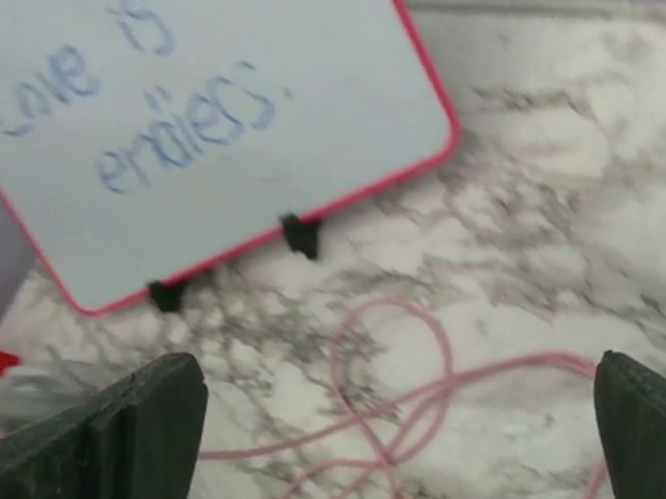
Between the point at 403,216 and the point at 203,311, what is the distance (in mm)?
207

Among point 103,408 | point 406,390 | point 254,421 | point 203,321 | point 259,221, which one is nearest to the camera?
point 103,408

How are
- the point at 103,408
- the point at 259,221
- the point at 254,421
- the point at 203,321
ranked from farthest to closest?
the point at 203,321
the point at 259,221
the point at 254,421
the point at 103,408

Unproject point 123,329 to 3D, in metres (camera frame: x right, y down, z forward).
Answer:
(-0.196, 0.076, 0.696)

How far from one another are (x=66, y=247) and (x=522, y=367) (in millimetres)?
439

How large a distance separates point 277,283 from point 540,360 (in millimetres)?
246

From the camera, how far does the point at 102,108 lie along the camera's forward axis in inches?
23.77

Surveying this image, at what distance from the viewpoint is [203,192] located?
59.4 centimetres

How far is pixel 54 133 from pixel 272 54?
221 millimetres

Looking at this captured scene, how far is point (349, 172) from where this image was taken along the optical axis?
53.6 cm

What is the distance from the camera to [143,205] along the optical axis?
0.623 m

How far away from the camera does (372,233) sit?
0.557 m

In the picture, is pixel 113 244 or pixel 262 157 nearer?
pixel 262 157

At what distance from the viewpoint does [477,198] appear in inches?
20.00

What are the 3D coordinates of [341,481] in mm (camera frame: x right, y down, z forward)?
(6, 157, 478)

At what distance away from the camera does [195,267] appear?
0.627 m

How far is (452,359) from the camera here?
465mm

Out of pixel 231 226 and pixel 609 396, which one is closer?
pixel 609 396

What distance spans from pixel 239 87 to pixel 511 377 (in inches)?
11.49

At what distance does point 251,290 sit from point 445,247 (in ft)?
0.611

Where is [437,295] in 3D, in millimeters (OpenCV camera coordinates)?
(74, 32, 494)

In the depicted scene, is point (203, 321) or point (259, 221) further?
point (203, 321)

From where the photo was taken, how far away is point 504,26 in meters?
0.565
